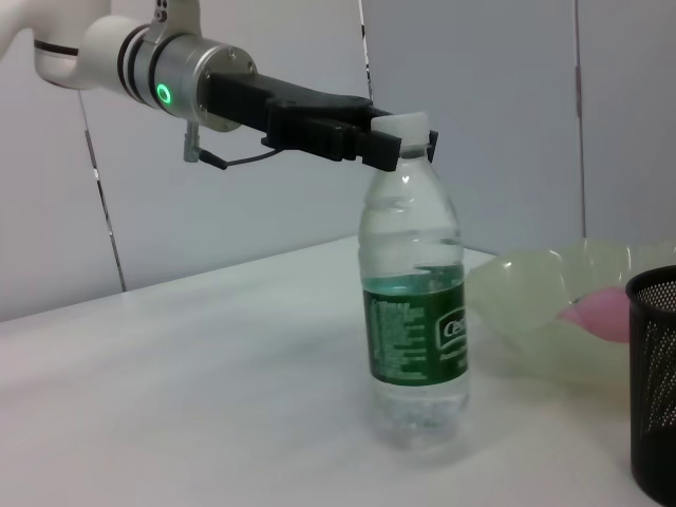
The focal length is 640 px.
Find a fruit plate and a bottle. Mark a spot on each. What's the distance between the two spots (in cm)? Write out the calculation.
Fruit plate: pixel (520, 293), depth ≈ 55.2 cm
Bottle: pixel (409, 231), depth ≈ 36.3 cm
Offset across the image ≈ 12.3 cm
Depth offset = 55.2 - 36.3 = 18.9 cm
Total distance = √(offset across the image² + depth offset²) = √(12.3² + 18.9²) = 22.5 cm
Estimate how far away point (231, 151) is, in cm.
87.7
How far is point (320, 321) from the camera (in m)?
0.64
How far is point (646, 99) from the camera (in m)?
0.55
